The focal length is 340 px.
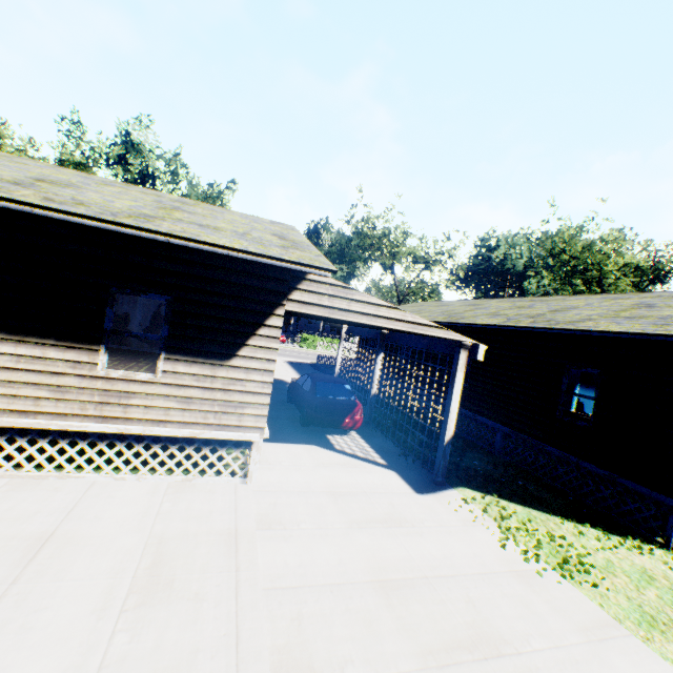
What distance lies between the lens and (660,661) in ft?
14.1

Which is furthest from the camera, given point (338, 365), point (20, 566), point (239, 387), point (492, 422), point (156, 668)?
point (338, 365)

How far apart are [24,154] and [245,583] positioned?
55.9 m

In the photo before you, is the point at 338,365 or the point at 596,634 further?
the point at 338,365

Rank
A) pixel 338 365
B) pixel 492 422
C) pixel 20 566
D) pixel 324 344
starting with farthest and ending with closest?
pixel 324 344
pixel 338 365
pixel 492 422
pixel 20 566

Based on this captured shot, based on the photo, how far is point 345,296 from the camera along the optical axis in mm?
7266

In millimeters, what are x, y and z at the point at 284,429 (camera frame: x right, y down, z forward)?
(-1671, 2988, 10805)

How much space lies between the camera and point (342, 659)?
362 cm

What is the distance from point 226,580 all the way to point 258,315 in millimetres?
4318

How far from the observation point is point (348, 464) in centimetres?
890

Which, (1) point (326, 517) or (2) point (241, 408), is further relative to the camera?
(2) point (241, 408)

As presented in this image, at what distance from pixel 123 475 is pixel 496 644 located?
21.3ft

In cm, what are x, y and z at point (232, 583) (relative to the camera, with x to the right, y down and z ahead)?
(-135, 322, 440)

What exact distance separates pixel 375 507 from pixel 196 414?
4086mm

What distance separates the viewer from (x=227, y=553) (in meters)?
4.91

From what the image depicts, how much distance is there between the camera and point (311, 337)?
44.0 m

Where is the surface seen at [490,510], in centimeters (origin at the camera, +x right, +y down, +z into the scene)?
(350, 396, 765)

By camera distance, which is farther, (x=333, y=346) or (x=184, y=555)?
(x=333, y=346)

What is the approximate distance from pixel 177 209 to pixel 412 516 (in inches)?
333

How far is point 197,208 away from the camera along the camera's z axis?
9.11 meters

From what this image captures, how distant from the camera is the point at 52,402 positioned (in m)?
5.86

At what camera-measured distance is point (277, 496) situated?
6.69 meters

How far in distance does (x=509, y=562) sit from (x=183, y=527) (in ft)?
18.1
